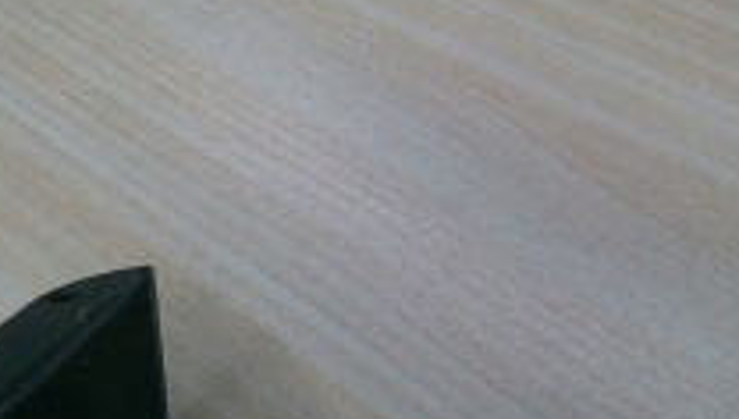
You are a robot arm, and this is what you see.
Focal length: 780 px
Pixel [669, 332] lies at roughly 10.3 centimetres from the camera.
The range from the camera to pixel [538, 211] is 11.3 centimetres.
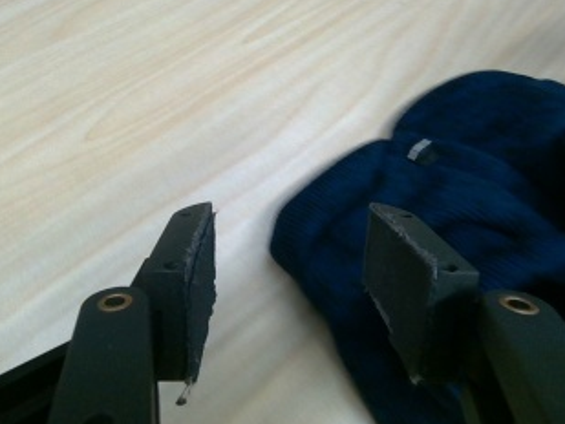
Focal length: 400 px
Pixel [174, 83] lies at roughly 19.9 centimetres from the camera.
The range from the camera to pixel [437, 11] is 24.9 centimetres.
